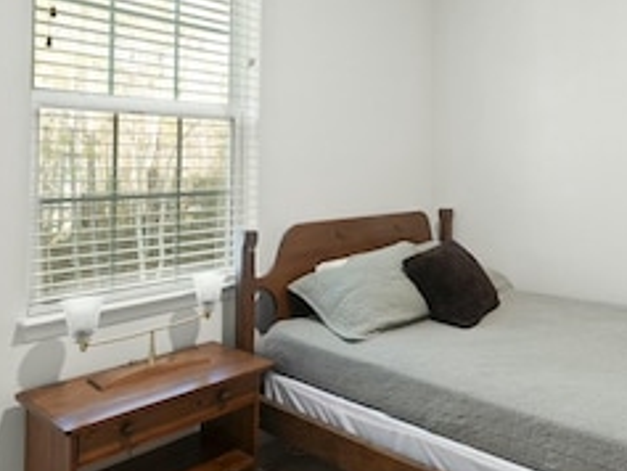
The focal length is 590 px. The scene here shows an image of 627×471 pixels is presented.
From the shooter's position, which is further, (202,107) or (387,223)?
(387,223)

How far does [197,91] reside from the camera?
259cm

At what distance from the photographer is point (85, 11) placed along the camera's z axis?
225cm

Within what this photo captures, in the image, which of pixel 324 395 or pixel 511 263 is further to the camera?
pixel 511 263

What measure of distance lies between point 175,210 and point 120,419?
89 centimetres

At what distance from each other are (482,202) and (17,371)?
7.95ft

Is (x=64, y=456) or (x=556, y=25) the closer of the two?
(x=64, y=456)

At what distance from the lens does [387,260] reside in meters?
2.84

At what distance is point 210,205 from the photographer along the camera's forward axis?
108 inches

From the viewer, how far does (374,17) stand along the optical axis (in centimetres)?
323

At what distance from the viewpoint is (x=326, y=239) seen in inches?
120

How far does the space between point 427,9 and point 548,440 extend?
2777mm

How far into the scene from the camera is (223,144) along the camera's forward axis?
2737 mm

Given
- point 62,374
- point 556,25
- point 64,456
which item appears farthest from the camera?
point 556,25

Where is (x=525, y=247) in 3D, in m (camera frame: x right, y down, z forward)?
(1.28, 0.06, 3.31)

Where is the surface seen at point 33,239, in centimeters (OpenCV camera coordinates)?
(-89, -2, 223)

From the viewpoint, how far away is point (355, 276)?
8.91 ft

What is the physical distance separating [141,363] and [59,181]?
740 mm

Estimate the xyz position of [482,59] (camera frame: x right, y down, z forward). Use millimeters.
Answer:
(1067, -1094, 3363)

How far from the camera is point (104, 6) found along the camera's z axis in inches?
90.2

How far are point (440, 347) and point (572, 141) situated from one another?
4.93 ft

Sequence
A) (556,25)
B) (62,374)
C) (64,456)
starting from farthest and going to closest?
(556,25), (62,374), (64,456)

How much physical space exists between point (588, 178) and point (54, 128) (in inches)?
98.0
